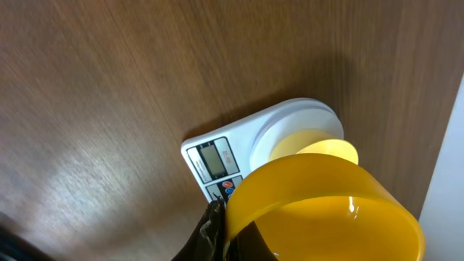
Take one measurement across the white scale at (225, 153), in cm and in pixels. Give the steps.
Physical size ≈ 20.7 cm
Opposite edges: (194, 176), (327, 105)
Size in the image = √((327 − 194)² + (176 − 105)²) = 151 px
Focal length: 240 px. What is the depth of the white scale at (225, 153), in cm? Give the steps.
Distance = focal length × physical size ÷ size in the image = 240 × 20.7 ÷ 151 = 32.9 cm
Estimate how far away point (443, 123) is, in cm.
45.9
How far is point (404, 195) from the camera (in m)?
0.556
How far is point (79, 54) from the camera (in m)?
0.232
